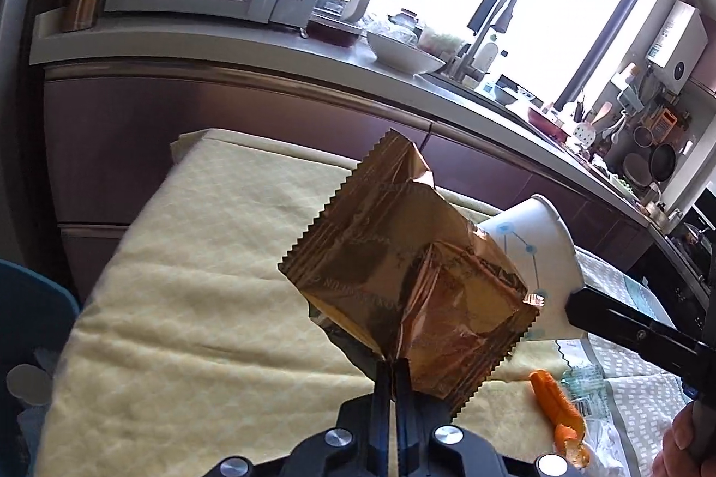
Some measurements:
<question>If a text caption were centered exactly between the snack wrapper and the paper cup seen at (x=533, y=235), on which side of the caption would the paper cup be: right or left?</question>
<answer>right</answer>
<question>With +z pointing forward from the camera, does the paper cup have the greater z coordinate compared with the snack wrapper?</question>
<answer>yes</answer>
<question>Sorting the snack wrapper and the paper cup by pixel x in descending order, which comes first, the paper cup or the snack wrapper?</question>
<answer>the paper cup</answer>
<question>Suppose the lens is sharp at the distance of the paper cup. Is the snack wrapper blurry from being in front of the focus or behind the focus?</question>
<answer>in front of the focus</answer>
